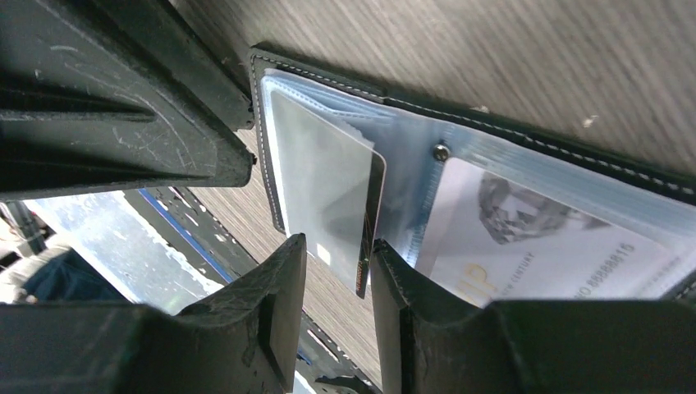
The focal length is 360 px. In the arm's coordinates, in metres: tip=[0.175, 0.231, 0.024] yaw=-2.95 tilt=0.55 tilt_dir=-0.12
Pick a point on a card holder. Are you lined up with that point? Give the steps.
Card holder: pixel (421, 135)
Where the gripper would land: (341, 238)
Error right in the image ≈ 0.026 m
Error up in the image ≈ 0.055 m
Image right, in the arm's axes = (cos(yaw), sin(yaw)) = (cos(-2.95), sin(-2.95)) = (-0.982, -0.190)
Image up, in the arm's axes = (-sin(yaw), cos(yaw)) = (0.190, -0.982)
Move = error right × image right + error up × image up = 0.026 × (-0.982, -0.190) + 0.055 × (0.190, -0.982) = (-0.015, -0.059) m
Target = tip + move = (0.175, 0.231) + (-0.015, -0.059) = (0.160, 0.172) m
Distance to move = √((-0.015)² + (-0.059)²) = 0.061 m
Lined up (within 0.02 m)? 0.061 ≥ 0.02, so no
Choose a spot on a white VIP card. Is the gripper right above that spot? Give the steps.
White VIP card: pixel (513, 246)
Where the gripper would land: (341, 238)
Error right in the image ≈ 0.063 m
Error up in the image ≈ 0.025 m, after correcting for the viewing angle (in raw pixels, the point is below the landing spot)
Image right, in the arm's axes = (cos(yaw), sin(yaw)) = (cos(-2.95), sin(-2.95)) = (-0.982, -0.190)
Image up, in the arm's axes = (-sin(yaw), cos(yaw)) = (0.190, -0.982)
Move = error right × image right + error up × image up = 0.063 × (-0.982, -0.190) + 0.025 × (0.190, -0.982) = (-0.057, -0.037) m
Target = tip + move = (0.175, 0.231) + (-0.057, -0.037) = (0.118, 0.194) m
Distance to move = √((-0.057)² + (-0.037)²) = 0.068 m
Lined up (within 0.02 m)? 0.068 ≥ 0.02, so no
